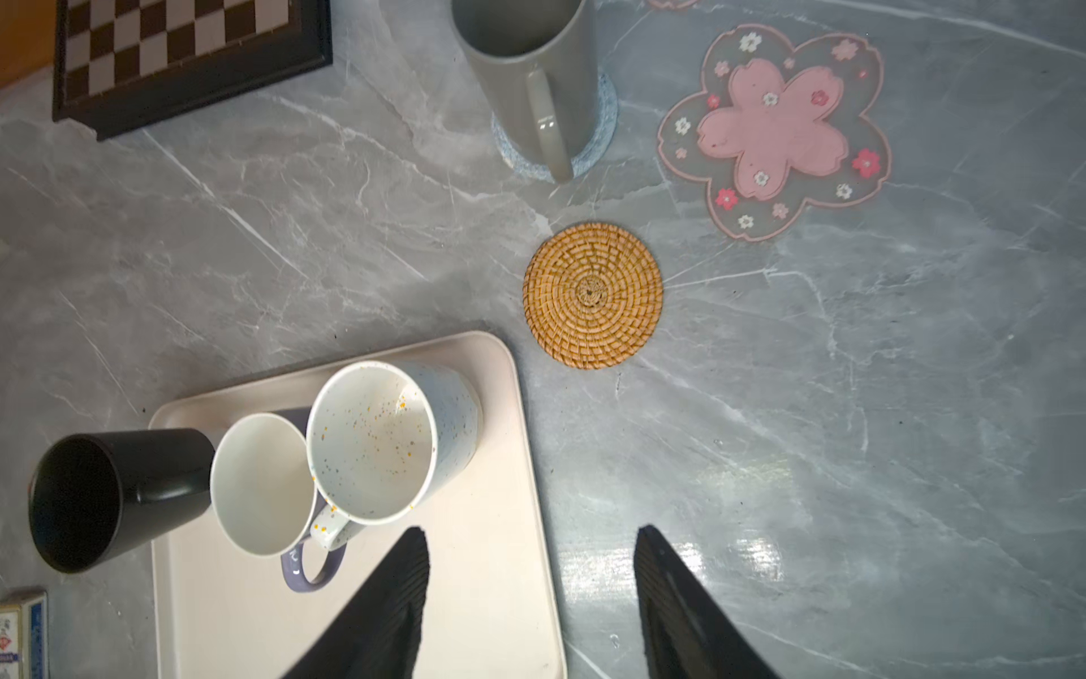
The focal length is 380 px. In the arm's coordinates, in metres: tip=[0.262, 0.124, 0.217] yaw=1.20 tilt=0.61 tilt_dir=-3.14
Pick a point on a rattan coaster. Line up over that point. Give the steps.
Rattan coaster: pixel (594, 286)
Spot straight below the gripper: (594, 425)
Gap right in the picture: about 0.003 m
Gap up in the picture: about 0.100 m
Picture right, in the arm's axes = (cos(yaw), sin(yaw)) = (cos(1.20), sin(1.20)) = (0.362, 0.932)
Picture up, in the arm's axes = (-sin(yaw), cos(yaw)) = (-0.932, 0.362)
Move = gap right * picture right + gap up * picture up = 0.003 * (0.362, 0.932) + 0.100 * (-0.932, 0.362) = (-0.092, 0.039) m
Goal = tip + move = (0.262, 0.124) + (-0.092, 0.039) = (0.170, 0.163) m
Length of the move = sqrt((-0.092)^2 + 0.039^2) = 0.100 m
Already lined up (within 0.02 m)? 0.100 >= 0.02, so no
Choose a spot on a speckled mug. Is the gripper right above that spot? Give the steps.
Speckled mug: pixel (393, 428)
Spot straight below the gripper: (594, 425)
Gap right in the picture: about -0.162 m
Gap up in the picture: about -0.004 m
Picture right, in the arm's axes = (cos(yaw), sin(yaw)) = (cos(1.20), sin(1.20)) = (0.362, 0.932)
Picture up, in the arm's axes = (-sin(yaw), cos(yaw)) = (-0.932, 0.362)
Move = gap right * picture right + gap up * picture up = -0.162 * (0.362, 0.932) + (-0.004) * (-0.932, 0.362) = (-0.055, -0.152) m
Goal = tip + move = (0.262, 0.124) + (-0.055, -0.152) = (0.207, -0.028) m
Length of the move = sqrt((-0.055)^2 + (-0.152)^2) = 0.162 m
Lined up (within 0.02 m)? 0.162 >= 0.02, so no
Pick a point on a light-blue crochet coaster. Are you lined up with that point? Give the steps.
Light-blue crochet coaster: pixel (533, 171)
Spot straight below the gripper: (594, 425)
Gap right in the picture: about -0.044 m
Gap up in the picture: about 0.192 m
Picture right, in the arm's axes = (cos(yaw), sin(yaw)) = (cos(1.20), sin(1.20)) = (0.362, 0.932)
Picture up, in the arm's axes = (-sin(yaw), cos(yaw)) = (-0.932, 0.362)
Move = gap right * picture right + gap up * picture up = -0.044 * (0.362, 0.932) + 0.192 * (-0.932, 0.362) = (-0.195, 0.028) m
Goal = tip + move = (0.262, 0.124) + (-0.195, 0.028) = (0.067, 0.152) m
Length of the move = sqrt((-0.195)^2 + 0.028^2) = 0.197 m
Lined up (within 0.02 m)? 0.197 >= 0.02, so no
